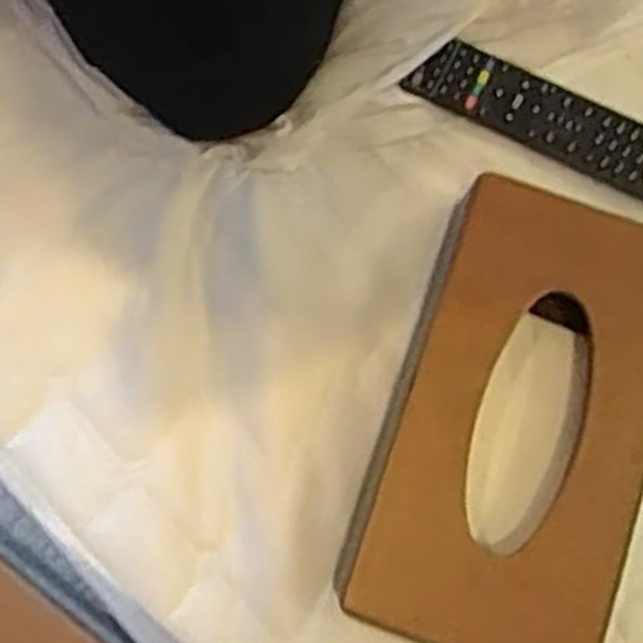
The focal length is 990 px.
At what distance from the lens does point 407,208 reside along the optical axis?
2.033 feet

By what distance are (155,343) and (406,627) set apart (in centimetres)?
21.1

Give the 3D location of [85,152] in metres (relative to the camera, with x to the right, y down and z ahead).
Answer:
(-0.148, -0.106, 0.608)

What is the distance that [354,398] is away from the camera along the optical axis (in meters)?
0.600

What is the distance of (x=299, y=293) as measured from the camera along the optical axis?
606 mm

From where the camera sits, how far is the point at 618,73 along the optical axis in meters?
0.631

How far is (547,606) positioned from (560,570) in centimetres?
2.0

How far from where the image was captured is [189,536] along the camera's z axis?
0.583 m

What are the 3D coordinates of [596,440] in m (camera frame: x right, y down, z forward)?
(0.147, 0.063, 0.546)

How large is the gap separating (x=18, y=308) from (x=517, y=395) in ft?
0.972

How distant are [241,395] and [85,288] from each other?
4.46 inches

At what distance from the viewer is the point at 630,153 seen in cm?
61.5

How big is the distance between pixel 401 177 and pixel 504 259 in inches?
4.16

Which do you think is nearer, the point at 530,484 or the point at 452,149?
the point at 530,484

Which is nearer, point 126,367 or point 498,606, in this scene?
point 498,606

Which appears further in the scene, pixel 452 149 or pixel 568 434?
pixel 452 149

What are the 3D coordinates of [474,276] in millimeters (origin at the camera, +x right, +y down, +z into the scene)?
(84, -25, 546)

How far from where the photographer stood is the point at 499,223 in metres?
0.551

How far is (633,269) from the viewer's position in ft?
1.801

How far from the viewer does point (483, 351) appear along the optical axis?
547 millimetres

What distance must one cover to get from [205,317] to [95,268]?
0.238 ft
